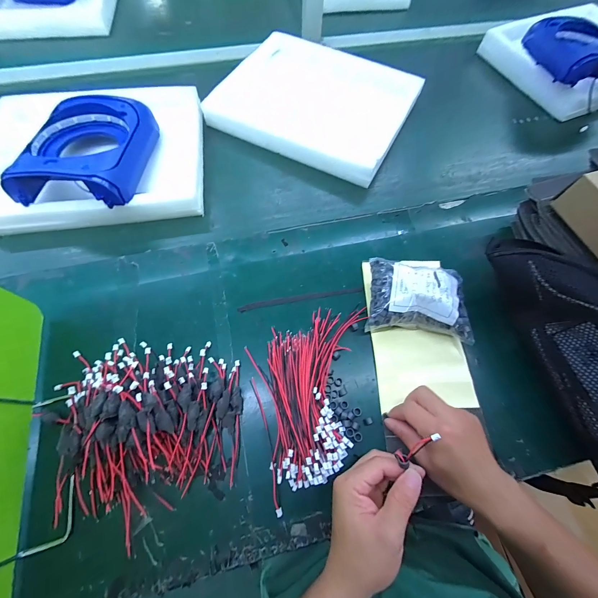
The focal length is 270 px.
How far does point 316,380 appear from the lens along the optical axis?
34.2cm

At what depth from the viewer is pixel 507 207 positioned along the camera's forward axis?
478mm

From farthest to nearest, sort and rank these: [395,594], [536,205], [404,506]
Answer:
1. [536,205]
2. [395,594]
3. [404,506]

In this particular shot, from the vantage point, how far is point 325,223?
45.6cm

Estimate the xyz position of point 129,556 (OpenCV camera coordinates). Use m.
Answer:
(-0.168, 0.255, 0.272)

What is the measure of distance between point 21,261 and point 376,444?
596 millimetres

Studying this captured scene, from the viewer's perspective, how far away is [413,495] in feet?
0.783

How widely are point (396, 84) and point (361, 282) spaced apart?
1.354 ft

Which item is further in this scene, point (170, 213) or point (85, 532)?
point (170, 213)

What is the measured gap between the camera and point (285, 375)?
345 mm

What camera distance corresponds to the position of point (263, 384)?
0.348 m

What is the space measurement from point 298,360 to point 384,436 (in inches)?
5.27

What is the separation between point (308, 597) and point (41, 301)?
0.467m

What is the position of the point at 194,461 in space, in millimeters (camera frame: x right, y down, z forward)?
(-116, 181, 305)

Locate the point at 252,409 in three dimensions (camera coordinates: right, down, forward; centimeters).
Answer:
(-5.7, 13.5, 33.5)

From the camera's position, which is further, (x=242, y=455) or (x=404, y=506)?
(x=242, y=455)

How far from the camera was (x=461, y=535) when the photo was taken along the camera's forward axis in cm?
34.9

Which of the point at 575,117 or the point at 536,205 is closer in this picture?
the point at 536,205

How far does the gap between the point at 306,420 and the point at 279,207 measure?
36.1cm

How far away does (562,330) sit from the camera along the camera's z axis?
0.315 m

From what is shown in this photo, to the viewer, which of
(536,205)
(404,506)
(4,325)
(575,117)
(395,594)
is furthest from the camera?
(575,117)

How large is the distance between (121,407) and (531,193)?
60.9 cm

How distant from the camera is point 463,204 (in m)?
0.477
